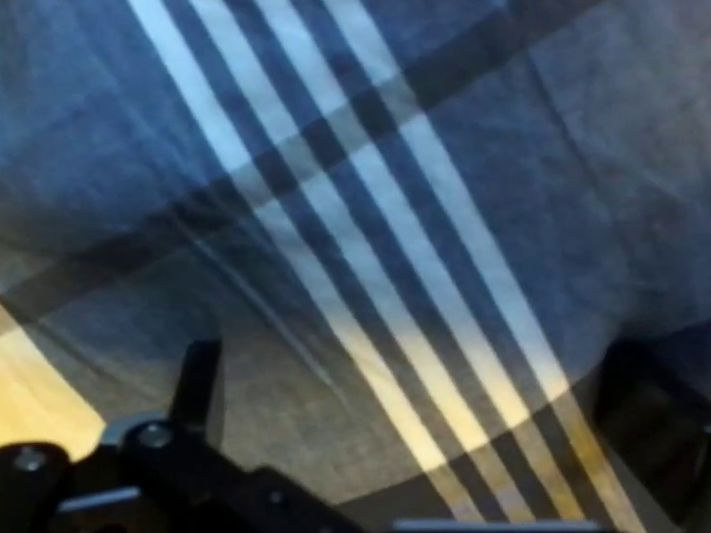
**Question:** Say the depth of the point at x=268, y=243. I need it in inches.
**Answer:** It's roughly 5.4 in from the lens.

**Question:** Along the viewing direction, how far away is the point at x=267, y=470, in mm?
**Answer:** 97 mm or so.

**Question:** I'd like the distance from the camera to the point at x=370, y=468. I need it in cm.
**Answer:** Depth: 15.7 cm.

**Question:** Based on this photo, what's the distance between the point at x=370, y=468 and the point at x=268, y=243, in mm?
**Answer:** My estimate is 58 mm.

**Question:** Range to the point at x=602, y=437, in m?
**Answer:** It's 0.157 m away.

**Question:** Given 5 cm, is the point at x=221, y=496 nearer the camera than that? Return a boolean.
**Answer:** False

